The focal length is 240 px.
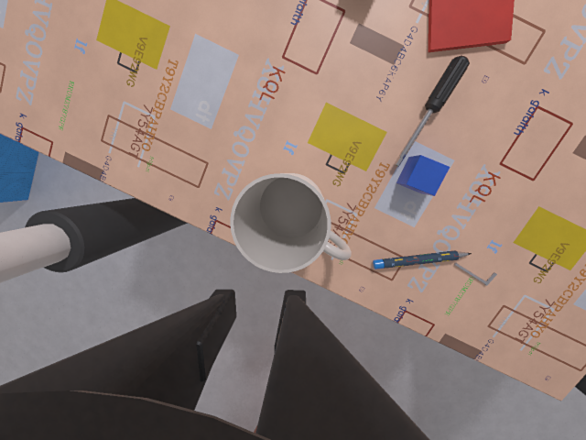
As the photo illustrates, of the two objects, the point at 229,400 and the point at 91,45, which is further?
the point at 229,400

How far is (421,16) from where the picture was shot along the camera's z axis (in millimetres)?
269

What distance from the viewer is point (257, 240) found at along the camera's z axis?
0.857ft

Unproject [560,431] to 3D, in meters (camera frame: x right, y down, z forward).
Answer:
(1.549, 1.221, 1.405)

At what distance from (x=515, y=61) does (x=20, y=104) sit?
0.613 m

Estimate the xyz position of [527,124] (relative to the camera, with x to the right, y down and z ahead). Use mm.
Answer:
(272, -111, 281)

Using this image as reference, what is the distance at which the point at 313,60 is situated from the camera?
285 mm

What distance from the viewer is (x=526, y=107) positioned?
0.278 meters

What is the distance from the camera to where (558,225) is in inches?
11.80

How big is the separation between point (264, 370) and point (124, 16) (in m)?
1.665

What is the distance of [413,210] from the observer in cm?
31.0

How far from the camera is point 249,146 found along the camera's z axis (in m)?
0.310

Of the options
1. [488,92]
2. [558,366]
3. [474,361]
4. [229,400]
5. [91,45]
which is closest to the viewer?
[488,92]

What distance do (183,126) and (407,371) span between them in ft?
5.535

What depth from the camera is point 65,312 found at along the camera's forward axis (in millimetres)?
1512

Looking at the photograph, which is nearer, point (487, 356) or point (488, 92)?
point (488, 92)

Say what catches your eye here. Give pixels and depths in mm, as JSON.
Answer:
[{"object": "screwdriver", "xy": [438, 97], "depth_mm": 266}, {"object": "tile", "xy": [469, 24], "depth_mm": 261}, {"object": "cube", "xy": [423, 175], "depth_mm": 268}, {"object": "hex key", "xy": [475, 276], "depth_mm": 316}, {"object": "mug", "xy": [284, 224], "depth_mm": 322}, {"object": "marker", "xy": [418, 259], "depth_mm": 309}]

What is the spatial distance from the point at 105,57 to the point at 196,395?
0.403 metres
